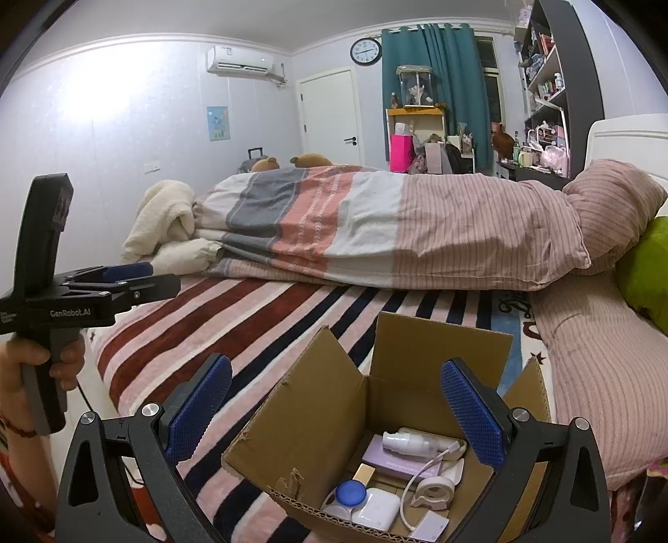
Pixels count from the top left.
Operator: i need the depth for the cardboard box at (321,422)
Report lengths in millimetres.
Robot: 184
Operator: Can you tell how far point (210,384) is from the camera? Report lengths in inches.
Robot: 3.3
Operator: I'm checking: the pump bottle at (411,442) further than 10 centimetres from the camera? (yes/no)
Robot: Yes.
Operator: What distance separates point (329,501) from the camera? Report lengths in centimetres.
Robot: 19.2
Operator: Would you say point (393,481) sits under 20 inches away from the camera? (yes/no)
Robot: Yes.
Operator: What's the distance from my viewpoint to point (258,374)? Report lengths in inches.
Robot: 15.4
